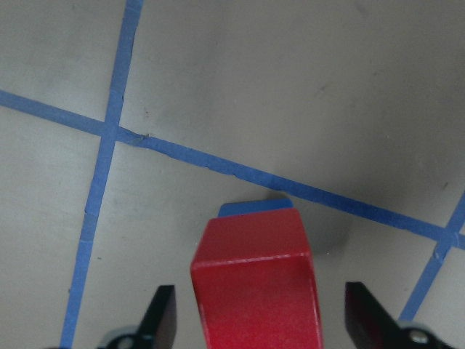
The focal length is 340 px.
### What move in the plane perpendicular to the gripper's axis makes the tool tip face the red block head-on? No need to be exact.
The planar move that aligns the end effector with the red block is 0 in left and 1 in up.

